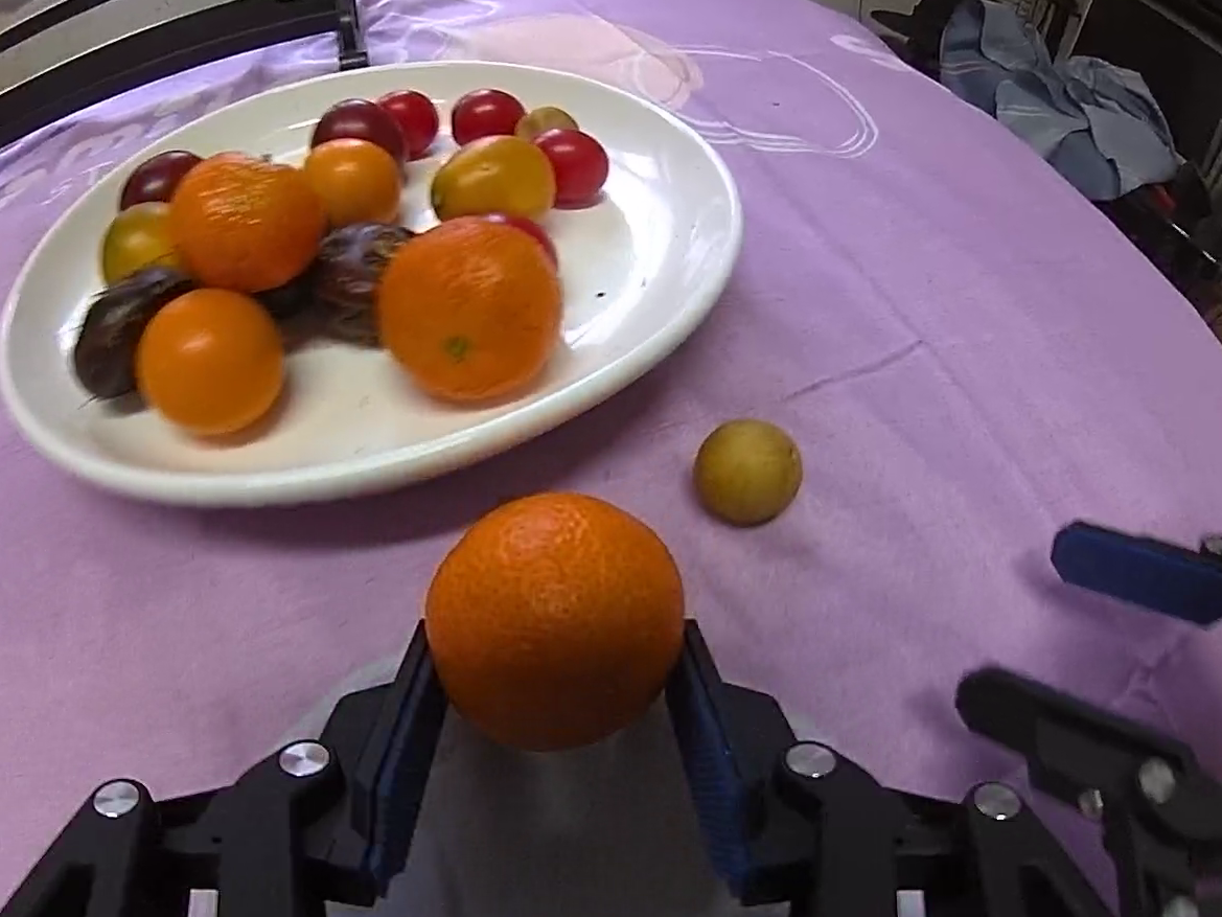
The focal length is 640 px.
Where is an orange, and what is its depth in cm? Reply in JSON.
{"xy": [555, 605], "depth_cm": 9.2}
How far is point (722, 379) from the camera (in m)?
0.185
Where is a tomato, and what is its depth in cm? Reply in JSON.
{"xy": [578, 162], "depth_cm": 20.7}
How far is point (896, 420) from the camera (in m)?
0.179
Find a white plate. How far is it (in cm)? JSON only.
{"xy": [648, 256], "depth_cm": 19.9}
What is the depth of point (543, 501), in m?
0.105
